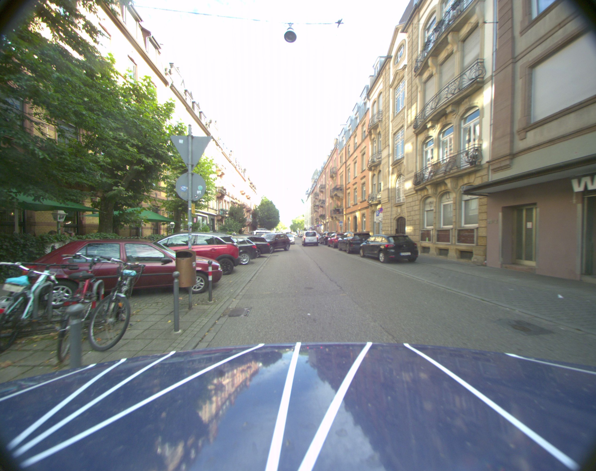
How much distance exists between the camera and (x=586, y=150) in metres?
5.82

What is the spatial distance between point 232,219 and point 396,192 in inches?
1066

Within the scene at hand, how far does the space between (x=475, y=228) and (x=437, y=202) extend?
259 cm

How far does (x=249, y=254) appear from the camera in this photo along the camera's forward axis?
1049 centimetres

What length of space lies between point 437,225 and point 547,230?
17.0ft

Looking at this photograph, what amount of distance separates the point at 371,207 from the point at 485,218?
12.4m

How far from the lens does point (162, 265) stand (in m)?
4.91

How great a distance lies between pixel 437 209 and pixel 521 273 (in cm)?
524

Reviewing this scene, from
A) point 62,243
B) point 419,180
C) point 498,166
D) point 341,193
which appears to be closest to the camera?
point 62,243

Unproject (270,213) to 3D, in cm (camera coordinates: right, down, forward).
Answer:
(-852, -736, 6254)

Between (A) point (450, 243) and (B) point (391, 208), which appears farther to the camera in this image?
(B) point (391, 208)

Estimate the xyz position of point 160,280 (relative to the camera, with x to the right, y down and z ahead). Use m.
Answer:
(-3.23, 0.98, 4.88)

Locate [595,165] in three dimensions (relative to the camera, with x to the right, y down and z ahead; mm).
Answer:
(6867, -1667, 4850)

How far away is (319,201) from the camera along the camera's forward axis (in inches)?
1909

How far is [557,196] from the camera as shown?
20.7 ft

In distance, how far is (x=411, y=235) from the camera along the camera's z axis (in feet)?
46.5

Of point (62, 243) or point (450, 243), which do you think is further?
point (450, 243)

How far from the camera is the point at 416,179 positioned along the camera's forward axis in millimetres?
12947

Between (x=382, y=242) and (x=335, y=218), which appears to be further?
(x=335, y=218)

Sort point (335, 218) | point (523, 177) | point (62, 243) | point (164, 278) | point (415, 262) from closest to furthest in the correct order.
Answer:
point (164, 278) < point (523, 177) < point (62, 243) < point (415, 262) < point (335, 218)

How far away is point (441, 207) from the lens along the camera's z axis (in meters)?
11.7

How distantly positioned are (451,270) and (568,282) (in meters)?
2.97

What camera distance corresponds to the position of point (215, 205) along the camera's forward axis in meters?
33.1
